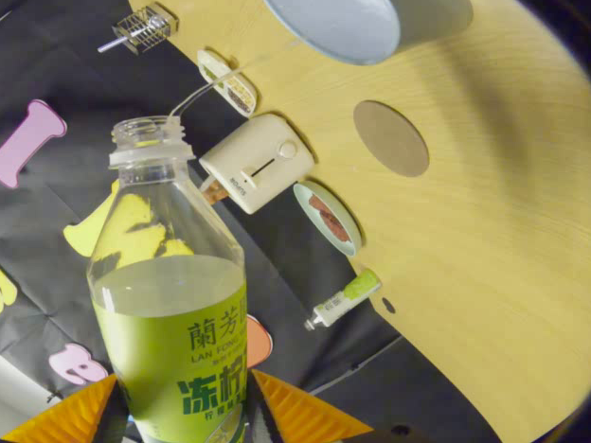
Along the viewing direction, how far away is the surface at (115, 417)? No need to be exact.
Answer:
Approximately 8 centimetres.
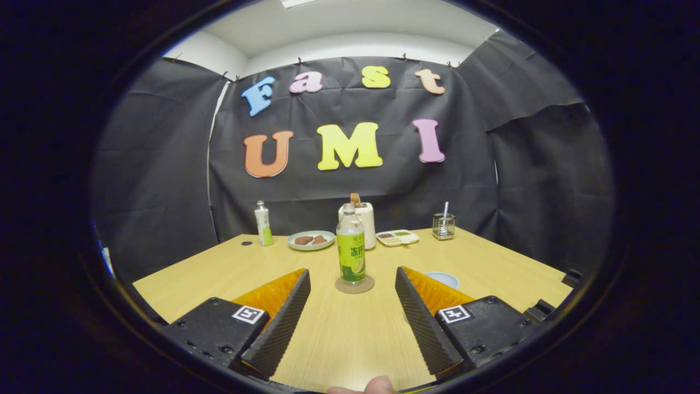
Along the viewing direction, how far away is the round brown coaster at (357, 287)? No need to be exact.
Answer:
Approximately 36 centimetres.
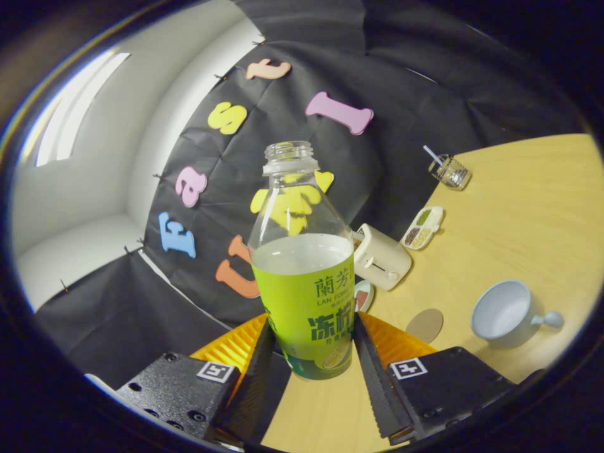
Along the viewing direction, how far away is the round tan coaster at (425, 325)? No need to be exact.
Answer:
Approximately 31 centimetres.
